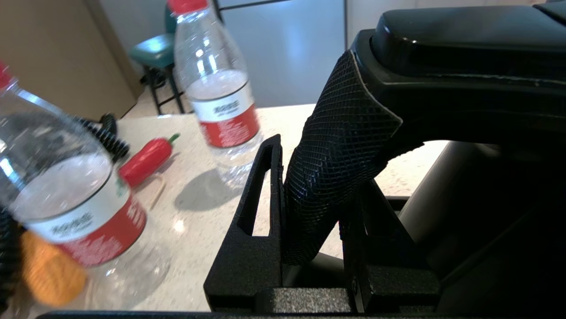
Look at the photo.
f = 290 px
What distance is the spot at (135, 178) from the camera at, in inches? 14.0 inches.
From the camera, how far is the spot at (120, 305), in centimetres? 25.1 centimetres.
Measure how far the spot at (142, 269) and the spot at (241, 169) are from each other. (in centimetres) 13.9 centimetres.
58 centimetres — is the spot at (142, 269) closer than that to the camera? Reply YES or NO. YES.
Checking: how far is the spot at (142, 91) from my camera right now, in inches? 101.2 inches.
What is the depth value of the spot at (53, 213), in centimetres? 17.9 centimetres.
